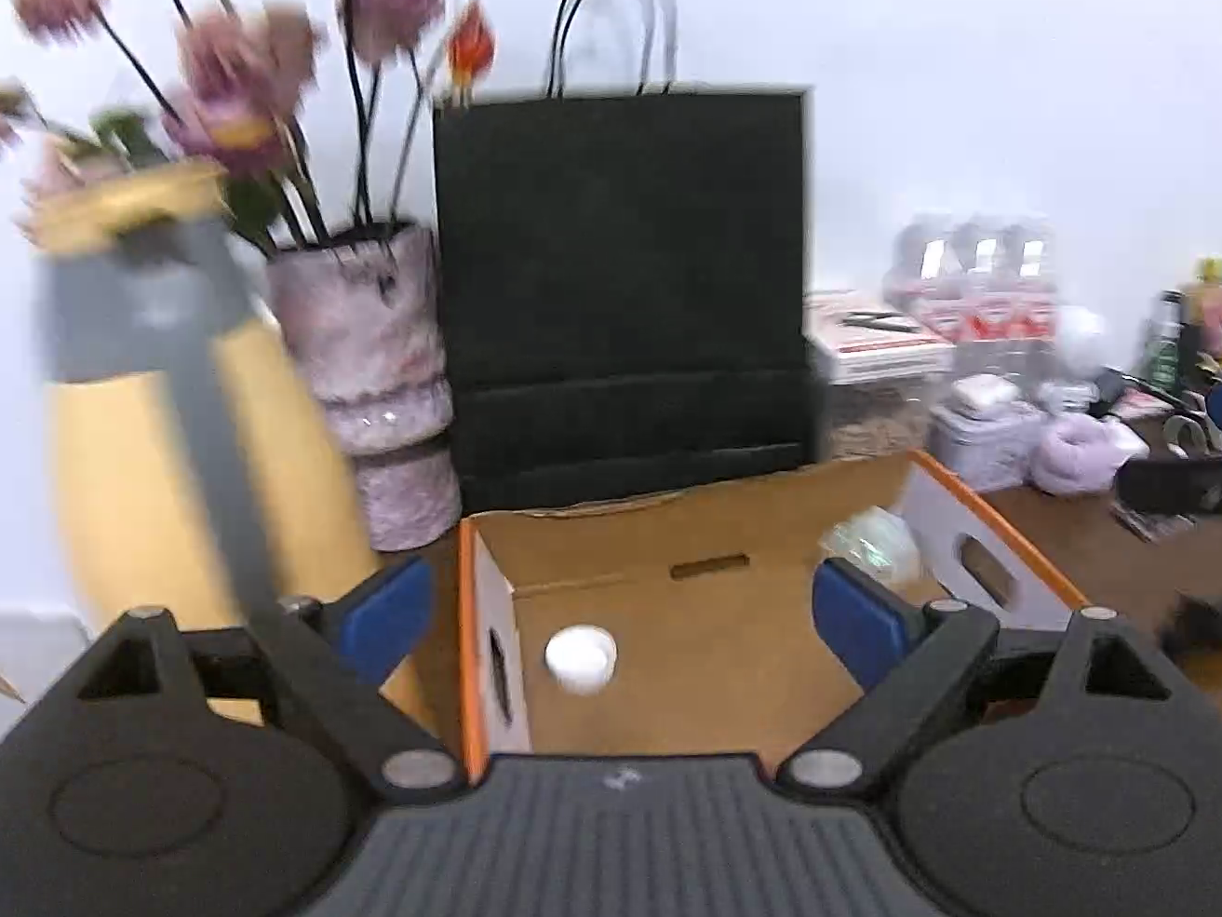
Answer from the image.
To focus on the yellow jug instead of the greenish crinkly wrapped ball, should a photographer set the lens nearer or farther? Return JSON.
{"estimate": "nearer"}

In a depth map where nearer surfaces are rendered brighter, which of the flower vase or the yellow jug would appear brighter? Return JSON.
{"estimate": "the yellow jug"}

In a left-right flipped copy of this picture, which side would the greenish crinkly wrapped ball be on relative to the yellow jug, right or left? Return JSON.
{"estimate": "left"}

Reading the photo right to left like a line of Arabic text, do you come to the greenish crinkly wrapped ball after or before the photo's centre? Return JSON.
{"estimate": "before"}

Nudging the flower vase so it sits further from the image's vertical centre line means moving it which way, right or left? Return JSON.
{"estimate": "left"}

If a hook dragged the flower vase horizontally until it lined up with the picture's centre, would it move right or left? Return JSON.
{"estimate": "right"}

